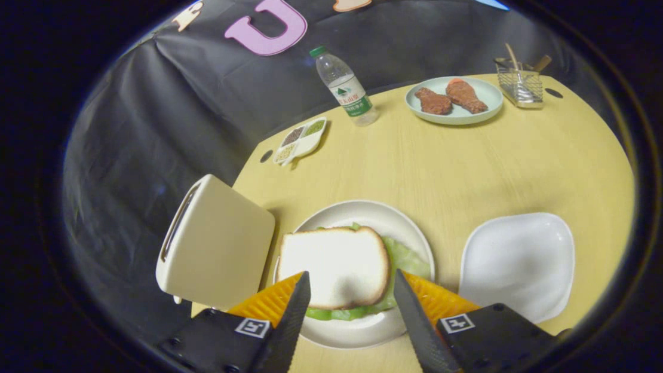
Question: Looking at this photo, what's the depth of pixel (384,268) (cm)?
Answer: 16.1 centimeters

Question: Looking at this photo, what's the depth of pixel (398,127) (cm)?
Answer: 35.7 centimeters

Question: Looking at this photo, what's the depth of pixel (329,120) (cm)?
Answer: 53.2 centimeters

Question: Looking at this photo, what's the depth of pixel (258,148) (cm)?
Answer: 72.8 centimeters

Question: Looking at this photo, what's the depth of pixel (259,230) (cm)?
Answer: 30.2 centimeters

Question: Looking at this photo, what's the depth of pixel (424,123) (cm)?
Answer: 32.4 centimeters

